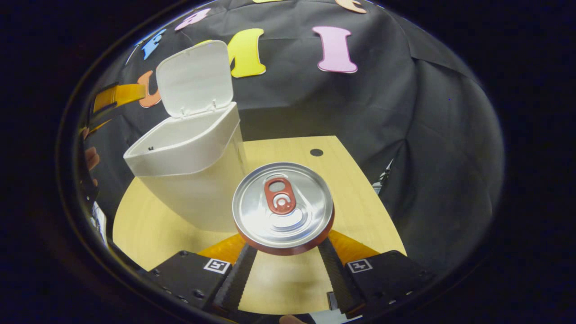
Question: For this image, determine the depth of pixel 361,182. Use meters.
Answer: Depth: 0.425 meters.

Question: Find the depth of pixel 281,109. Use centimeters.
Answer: About 55.8 centimeters.

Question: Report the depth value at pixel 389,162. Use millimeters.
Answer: Looks like 692 millimeters.

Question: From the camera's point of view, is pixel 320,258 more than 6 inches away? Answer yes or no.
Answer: Yes.

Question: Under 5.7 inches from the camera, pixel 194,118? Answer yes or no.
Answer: No.

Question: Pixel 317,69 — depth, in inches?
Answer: The depth is 16.9 inches.

